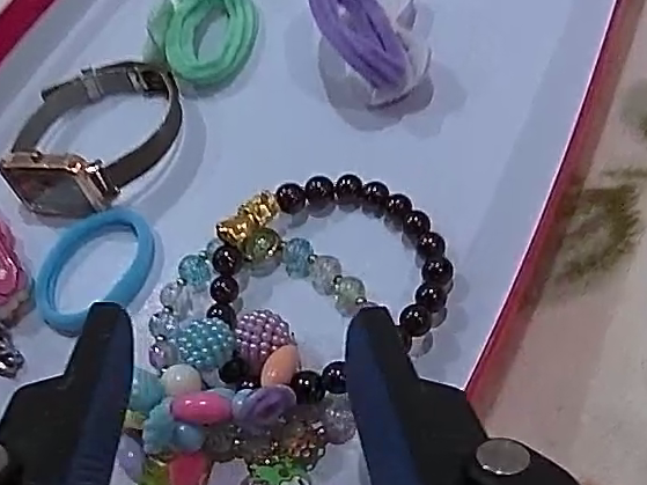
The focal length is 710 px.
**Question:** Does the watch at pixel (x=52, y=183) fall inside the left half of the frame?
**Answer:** yes

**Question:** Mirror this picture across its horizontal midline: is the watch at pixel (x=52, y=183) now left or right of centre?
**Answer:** left

